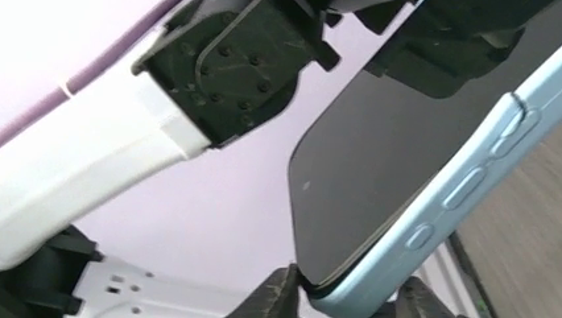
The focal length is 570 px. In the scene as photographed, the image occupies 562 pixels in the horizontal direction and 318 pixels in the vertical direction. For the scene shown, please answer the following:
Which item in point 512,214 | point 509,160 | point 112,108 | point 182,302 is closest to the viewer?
point 509,160

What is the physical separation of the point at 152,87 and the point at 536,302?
36.7 centimetres

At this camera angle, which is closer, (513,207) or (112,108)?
(112,108)

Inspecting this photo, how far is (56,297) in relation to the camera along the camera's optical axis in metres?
0.391

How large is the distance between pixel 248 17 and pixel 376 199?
0.148 metres

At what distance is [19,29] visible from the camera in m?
0.657

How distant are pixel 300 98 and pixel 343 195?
0.544 metres

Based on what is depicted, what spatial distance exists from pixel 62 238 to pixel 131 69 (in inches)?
7.08

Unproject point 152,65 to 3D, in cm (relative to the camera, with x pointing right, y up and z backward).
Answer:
(-5.8, 4.3, -28.2)

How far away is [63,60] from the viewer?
669 millimetres

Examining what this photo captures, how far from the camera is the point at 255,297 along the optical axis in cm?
12.2

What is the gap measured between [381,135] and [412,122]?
0.011m

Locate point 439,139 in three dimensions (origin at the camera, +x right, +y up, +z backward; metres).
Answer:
(0.034, 0.004, -0.121)

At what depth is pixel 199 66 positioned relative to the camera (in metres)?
0.273

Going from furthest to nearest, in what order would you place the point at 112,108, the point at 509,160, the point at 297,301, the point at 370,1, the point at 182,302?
the point at 182,302, the point at 112,108, the point at 370,1, the point at 297,301, the point at 509,160

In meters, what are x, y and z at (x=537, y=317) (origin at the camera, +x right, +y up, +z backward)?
(0.218, -0.134, -0.452)

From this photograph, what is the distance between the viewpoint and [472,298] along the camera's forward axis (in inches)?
21.60

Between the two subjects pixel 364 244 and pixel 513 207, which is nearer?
pixel 364 244

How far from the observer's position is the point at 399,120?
0.462ft

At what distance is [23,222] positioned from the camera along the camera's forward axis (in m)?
0.347

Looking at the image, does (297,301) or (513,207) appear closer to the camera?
(297,301)

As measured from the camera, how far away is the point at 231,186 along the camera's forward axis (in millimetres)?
726

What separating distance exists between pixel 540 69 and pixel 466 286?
0.512m
